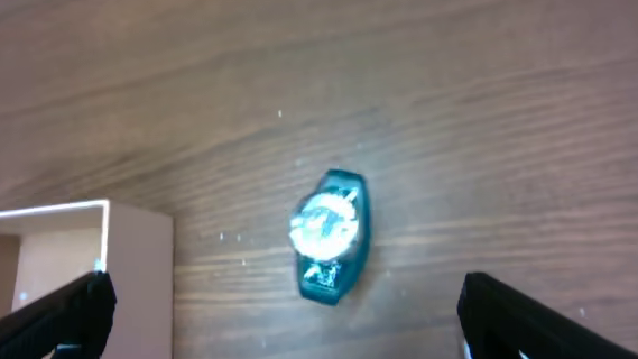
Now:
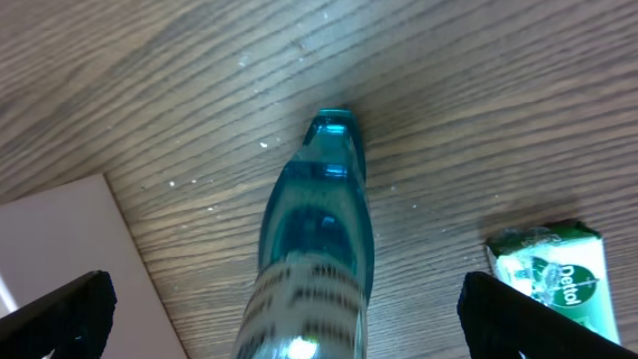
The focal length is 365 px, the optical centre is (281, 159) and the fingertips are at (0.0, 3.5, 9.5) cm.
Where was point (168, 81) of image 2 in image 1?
[246, 164]
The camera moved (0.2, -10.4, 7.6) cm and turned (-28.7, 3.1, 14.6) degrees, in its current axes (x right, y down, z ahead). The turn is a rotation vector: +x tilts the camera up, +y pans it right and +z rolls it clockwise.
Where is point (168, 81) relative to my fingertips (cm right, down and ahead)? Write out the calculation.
In image 1: (246, 164)
Lens distortion: small
Without the rotation = (246, 164) rotated by (28.7, -3.1, -14.6) degrees = (197, -19)
Disparity in y = -19 − 81 = -100 px
Pixels from centre = -19 − 159 = -178 px
Depth = (focal length × move down − pixels from centre × move ahead) ÷ disparity = (365 × (-10.4) − (-178) × 7.6) ÷ (-100) = (-3796 − (-1352.8)) ÷ (-100) = -2443.2 ÷ (-100) = 24.4 cm
Right of the camera = (x − centre x) × depth ÷ focal length = (168 − 281) × 24.4 ÷ 365 = -7.6 cm
Down from the camera = (y − centre y) × depth ÷ focal length = (81 − 159) × 24.4 ÷ 365 = -5.2 cm
From the fingertips = (right, down, depth) − fingertips = (-7.6, -5.2, 24.4) − (0.0, 3.5, 9.5) = (-7.6, -8.7, 14.9) cm
Would the fingertips close on that exact spot? no
